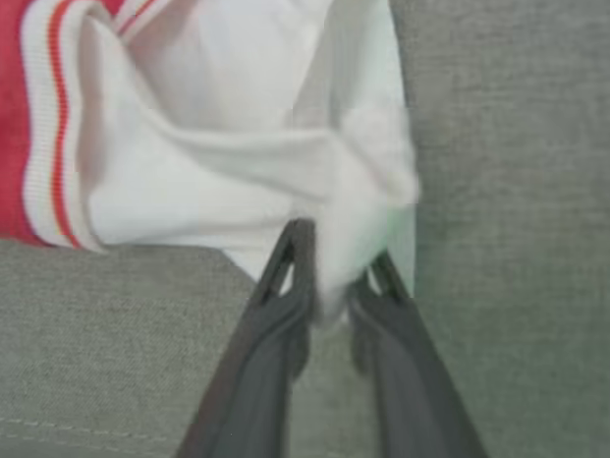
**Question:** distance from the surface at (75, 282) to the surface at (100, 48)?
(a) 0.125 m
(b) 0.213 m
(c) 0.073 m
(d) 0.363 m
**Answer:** c

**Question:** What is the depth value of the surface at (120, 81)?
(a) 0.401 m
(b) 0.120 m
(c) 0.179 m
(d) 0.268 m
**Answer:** b

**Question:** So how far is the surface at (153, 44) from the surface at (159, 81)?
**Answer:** 0.011 m

